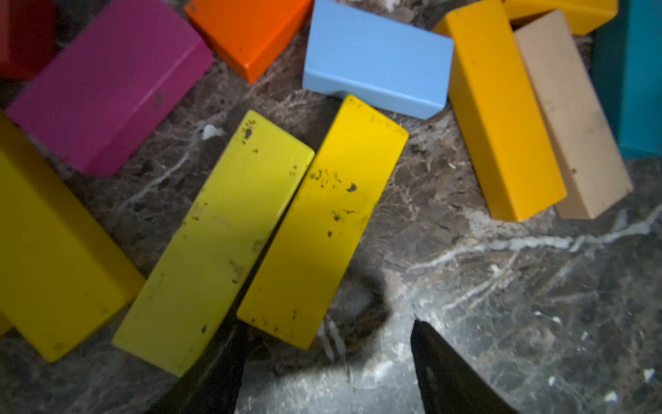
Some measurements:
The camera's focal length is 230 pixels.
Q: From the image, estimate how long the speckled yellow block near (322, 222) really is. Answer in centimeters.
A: I make the speckled yellow block near (322, 222) about 9.0 cm.
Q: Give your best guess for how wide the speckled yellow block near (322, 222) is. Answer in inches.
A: Somewhere near 1.2 in.
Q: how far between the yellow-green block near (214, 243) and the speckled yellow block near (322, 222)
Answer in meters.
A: Around 0.040 m, point to point.
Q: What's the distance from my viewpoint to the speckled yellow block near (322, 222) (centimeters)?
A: 9.0 cm.
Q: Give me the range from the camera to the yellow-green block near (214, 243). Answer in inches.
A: It's about 3.3 in away.
